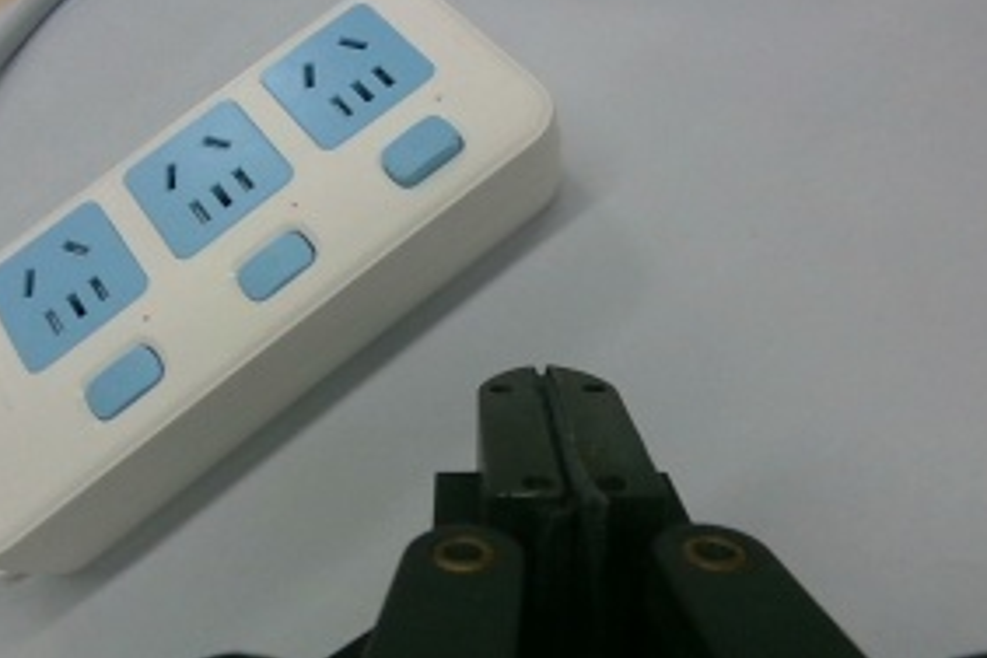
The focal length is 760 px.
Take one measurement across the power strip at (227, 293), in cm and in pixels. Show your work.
Actual size: about 7.3 cm
Edge pixels: (128, 160), (299, 390)
Size in the image = sqrt((299 - 128)^2 + (390 - 160)^2) = 287 px
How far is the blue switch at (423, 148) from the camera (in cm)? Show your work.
Actual size: about 1.8 cm
Edge pixels: (388, 175), (453, 127)
Size in the image = sqrt((453 - 388)^2 + (175 - 127)^2) = 81 px
Depth = focal length * actual size / size in the image = 760 * 1.8 / 81 = 16.9 cm
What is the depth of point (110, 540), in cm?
17.9
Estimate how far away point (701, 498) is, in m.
0.164
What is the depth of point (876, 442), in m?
0.162
